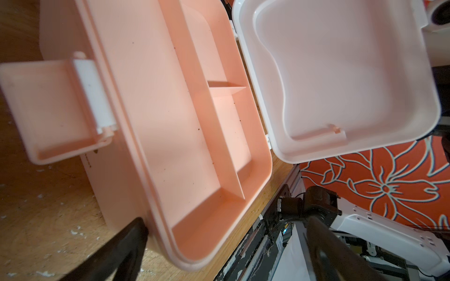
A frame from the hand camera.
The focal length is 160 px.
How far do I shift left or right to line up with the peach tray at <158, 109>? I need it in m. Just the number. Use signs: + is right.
-0.06
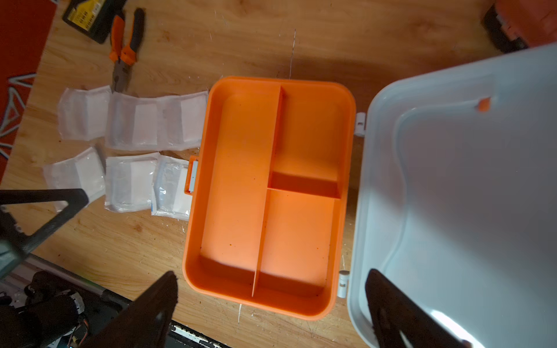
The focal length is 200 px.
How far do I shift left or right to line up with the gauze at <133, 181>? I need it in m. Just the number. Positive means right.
-0.26
